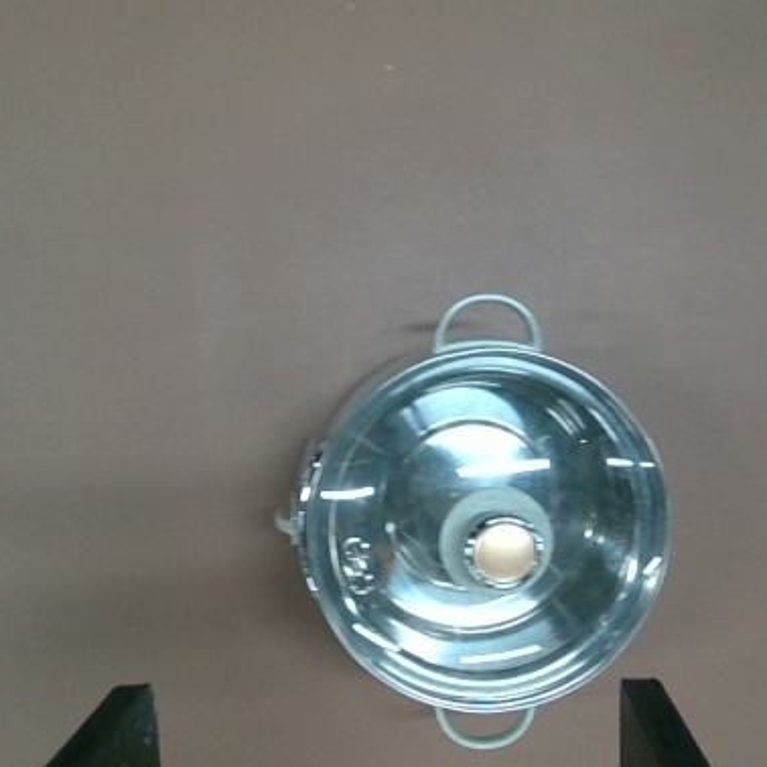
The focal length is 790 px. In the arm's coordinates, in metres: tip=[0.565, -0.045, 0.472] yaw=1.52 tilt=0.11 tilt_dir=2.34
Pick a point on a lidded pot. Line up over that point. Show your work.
Lidded pot: at (483, 542)
Going straight down, the gripper lands at: (380, 468)
Gap right in the image ≈ 0.061 m
Gap up in the image ≈ -0.033 m
Image right, in the arm's axes = (cos(yaw), sin(yaw)) = (cos(1.52), sin(1.52)) = (0.051, 0.999)
Image up, in the arm's axes = (-sin(yaw), cos(yaw)) = (-0.999, 0.051)
Move = gap right · image right + gap up · image up = 0.061 · (0.051, 0.999) + (-0.033) · (-0.999, 0.051) = (0.036, 0.059) m
Goal = tip + move = (0.565, -0.045) + (0.036, 0.059) = (0.601, 0.014) m
Length of the move = √(0.036² + 0.059²) = 0.069 m
Lined up before moving (within 0.02 m)? 0.069 ≥ 0.02, so no
